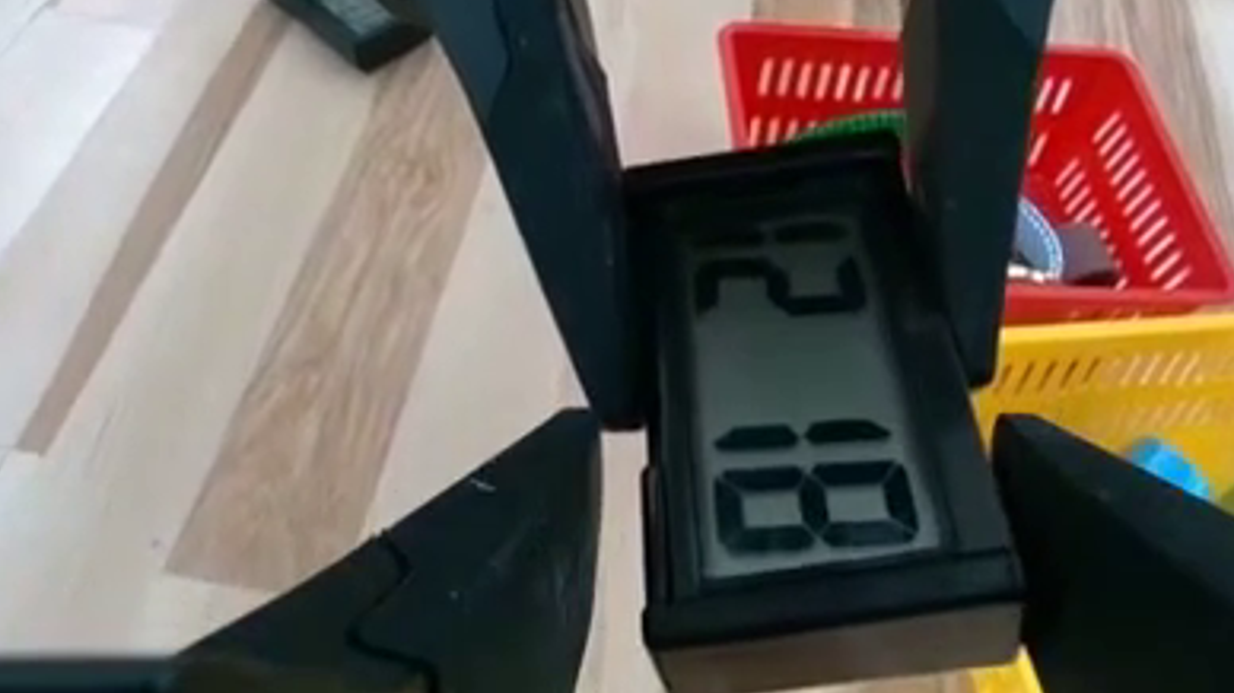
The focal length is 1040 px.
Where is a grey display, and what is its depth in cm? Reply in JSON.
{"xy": [815, 491], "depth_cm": 10.1}
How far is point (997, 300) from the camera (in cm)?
11.1
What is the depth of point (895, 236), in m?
0.121
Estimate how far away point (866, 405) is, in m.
0.106
